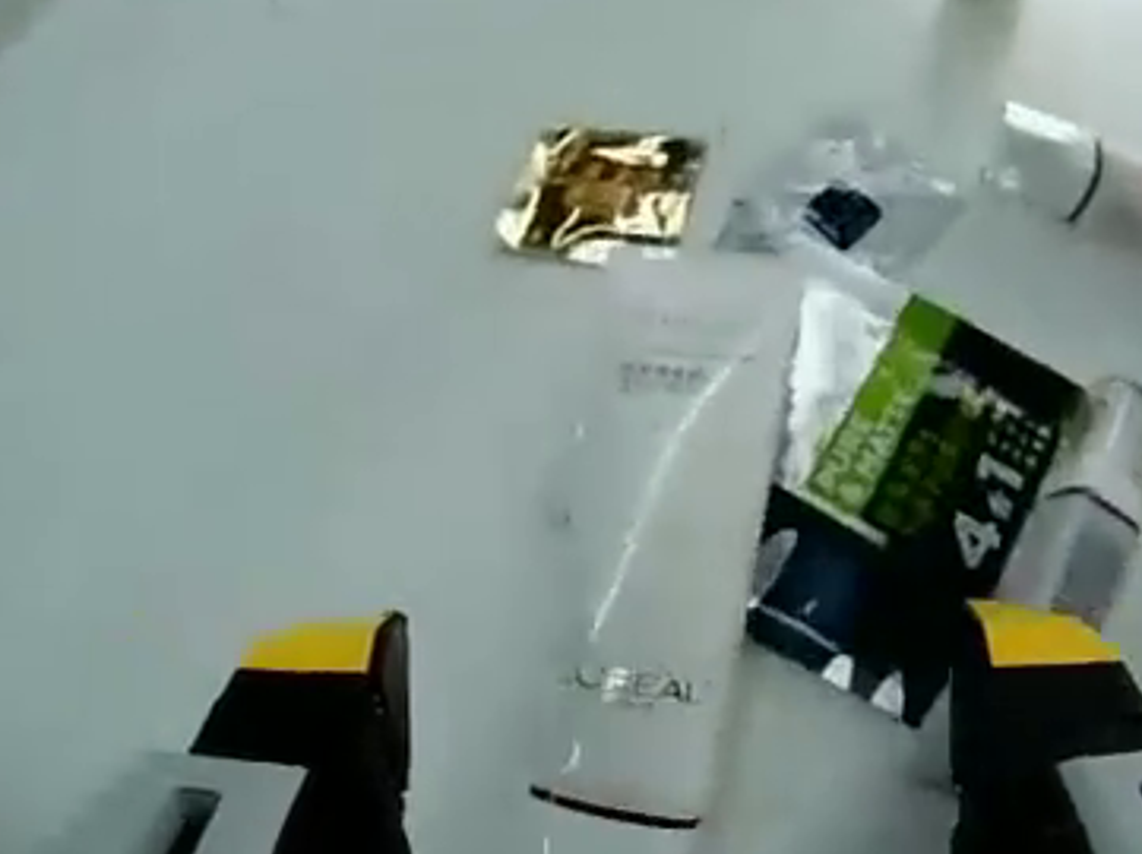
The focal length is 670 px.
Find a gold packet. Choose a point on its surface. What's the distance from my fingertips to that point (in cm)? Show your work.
Where the fingertips would meet: pixel (648, 590), depth ≈ 12.4 cm
Gold packet: pixel (599, 188), depth ≈ 24.0 cm
Forward = object depth - fingertip depth = 24.0 - 12.4 = 11.6 cm
Right of the fingertips ≈ -2.0 cm
Down from the fingertips ≈ -10.3 cm
Total distance = √(forward² + right² + down²) = √(11.6² + (-2.0)² + (-10.3)²) = 15.6 cm
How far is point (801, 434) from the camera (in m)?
0.187
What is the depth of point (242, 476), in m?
0.195
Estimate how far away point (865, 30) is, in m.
0.279
